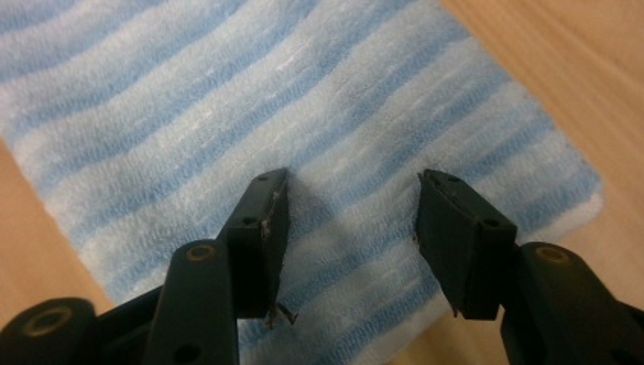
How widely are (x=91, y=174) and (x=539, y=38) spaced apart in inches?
6.41

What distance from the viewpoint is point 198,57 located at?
11.3cm

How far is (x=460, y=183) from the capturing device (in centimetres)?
8.8

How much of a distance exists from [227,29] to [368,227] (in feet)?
0.267

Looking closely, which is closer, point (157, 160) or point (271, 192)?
point (271, 192)

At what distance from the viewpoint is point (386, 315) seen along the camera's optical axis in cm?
9.3

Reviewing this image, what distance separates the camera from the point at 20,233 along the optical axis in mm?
124

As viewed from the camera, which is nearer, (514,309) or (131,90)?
(514,309)

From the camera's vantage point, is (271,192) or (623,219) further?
(623,219)

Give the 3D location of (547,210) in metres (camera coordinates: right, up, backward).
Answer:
(0.065, -0.008, -0.094)

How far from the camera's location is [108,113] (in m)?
0.112

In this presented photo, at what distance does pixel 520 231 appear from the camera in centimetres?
9.5

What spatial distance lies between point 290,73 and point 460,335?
0.340ft

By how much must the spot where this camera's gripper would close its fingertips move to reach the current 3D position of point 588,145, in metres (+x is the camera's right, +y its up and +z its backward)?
(0.085, 0.020, -0.003)

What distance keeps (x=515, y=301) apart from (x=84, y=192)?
0.122 m

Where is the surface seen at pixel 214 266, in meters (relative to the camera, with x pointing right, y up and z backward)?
(-0.021, -0.017, -0.065)

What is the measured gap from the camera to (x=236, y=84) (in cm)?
11.1

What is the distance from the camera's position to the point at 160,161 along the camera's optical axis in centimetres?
10.8

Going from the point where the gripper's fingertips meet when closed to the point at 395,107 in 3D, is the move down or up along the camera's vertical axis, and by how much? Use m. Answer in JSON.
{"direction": "up", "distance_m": 0.030}

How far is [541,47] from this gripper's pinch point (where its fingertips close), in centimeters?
9.2

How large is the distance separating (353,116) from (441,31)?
40 millimetres

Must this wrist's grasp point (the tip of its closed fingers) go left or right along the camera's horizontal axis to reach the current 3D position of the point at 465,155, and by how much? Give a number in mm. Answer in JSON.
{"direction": "right", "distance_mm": 35}

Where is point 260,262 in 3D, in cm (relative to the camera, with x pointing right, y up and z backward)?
(-1.3, -1.8, -7.3)

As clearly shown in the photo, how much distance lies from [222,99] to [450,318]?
0.100 m

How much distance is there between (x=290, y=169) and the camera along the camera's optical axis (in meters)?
0.104
